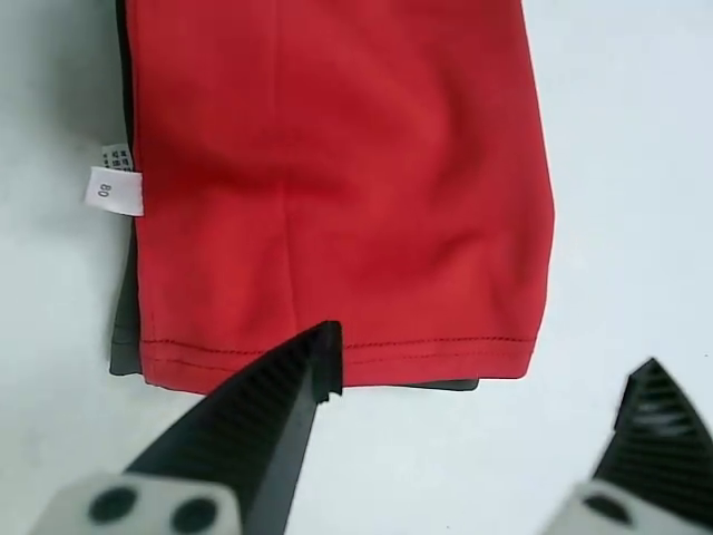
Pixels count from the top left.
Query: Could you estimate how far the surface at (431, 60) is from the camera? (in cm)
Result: About 18.4 cm
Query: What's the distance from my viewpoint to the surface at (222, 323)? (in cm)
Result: About 17.0 cm
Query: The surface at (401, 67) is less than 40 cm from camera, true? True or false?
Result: True
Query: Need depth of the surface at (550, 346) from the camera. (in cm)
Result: About 25.5 cm
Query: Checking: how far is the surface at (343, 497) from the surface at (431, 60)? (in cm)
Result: About 19.2 cm
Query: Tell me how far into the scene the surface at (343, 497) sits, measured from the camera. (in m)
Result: About 0.234 m
